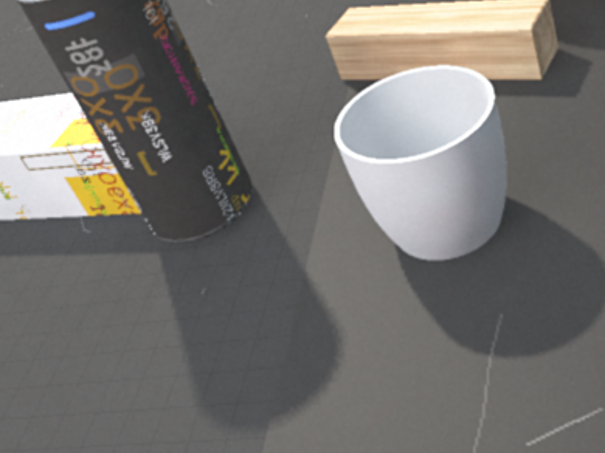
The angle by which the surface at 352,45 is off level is 90 degrees.
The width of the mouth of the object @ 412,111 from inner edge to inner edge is 6 cm.
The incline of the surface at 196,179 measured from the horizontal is 90 degrees.
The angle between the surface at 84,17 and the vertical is 0 degrees.
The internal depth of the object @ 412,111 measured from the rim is 5 cm.
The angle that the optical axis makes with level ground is 37 degrees.
